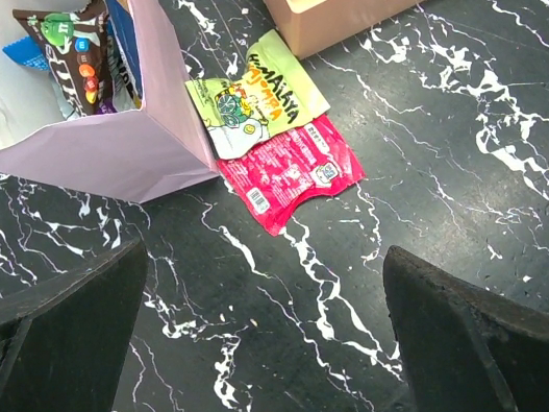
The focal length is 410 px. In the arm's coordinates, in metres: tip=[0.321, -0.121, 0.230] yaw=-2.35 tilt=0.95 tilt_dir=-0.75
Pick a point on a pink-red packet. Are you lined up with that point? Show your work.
Pink-red packet: at (306, 163)
Where the gripper would land, going straight down: (277, 242)
Offset right in the picture ≈ 0.026 m
Offset up in the picture ≈ 0.069 m
Picture right, in the arm's axes = (cos(yaw), sin(yaw)) = (cos(-2.35), sin(-2.35)) = (-0.703, -0.711)
Picture up, in the arm's axes = (-sin(yaw), cos(yaw)) = (0.711, -0.703)
Move = offset right × picture right + offset up × picture up = 0.026 × (-0.703, -0.711) + 0.069 × (0.711, -0.703) = (0.031, -0.067) m
New position = tip + move = (0.321, -0.121) + (0.031, -0.067) = (0.352, -0.188) m
Length of the move = √(0.031² + (-0.067)²) = 0.074 m
Lined up (within 0.02 m)? 0.074 ≥ 0.02, so no
